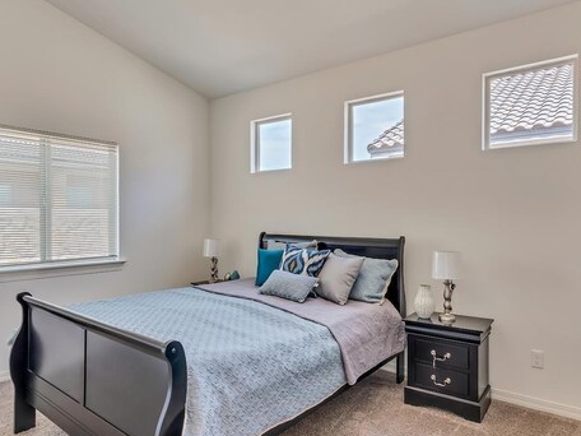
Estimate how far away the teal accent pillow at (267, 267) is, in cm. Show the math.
Opposite edges: (259, 248), (259, 286)
Real span ≈ 35.6 cm
Span in the image = 286 − 248 = 38 px
Focal length ≈ 400 px
Distance from the camera = focal length × real span ÷ span in the image = 400 × 35.6 ÷ 38 = 374.7 cm
